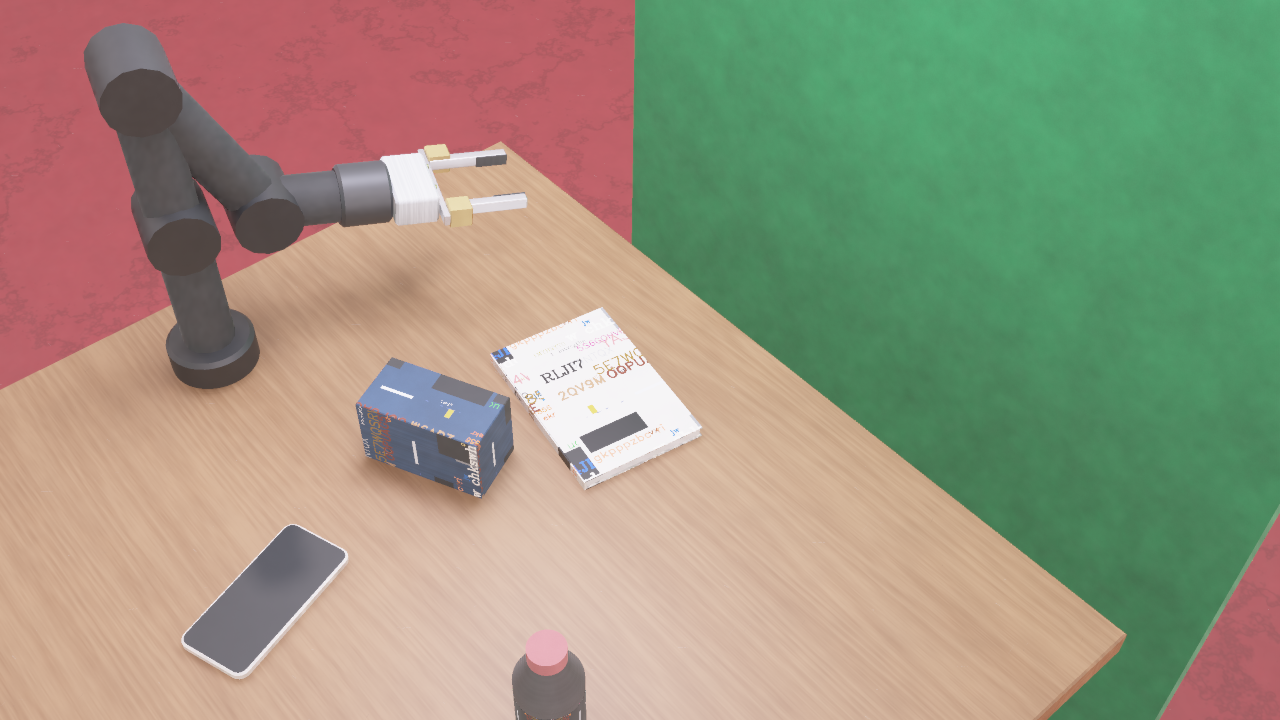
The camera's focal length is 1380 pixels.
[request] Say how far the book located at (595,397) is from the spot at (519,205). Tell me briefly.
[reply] roughly 0.20 meters
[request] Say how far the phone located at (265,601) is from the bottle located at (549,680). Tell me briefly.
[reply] roughly 0.30 meters
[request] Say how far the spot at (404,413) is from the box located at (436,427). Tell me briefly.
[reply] roughly 0.03 meters
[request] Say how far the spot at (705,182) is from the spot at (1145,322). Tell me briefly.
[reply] roughly 0.61 meters
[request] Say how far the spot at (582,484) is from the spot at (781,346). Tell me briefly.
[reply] roughly 0.56 meters
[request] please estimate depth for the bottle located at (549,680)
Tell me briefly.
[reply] Estimated at 0.98 meters.
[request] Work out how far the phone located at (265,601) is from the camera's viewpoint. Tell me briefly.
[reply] Depth: 1.15 meters.
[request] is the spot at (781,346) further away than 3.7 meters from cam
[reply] No
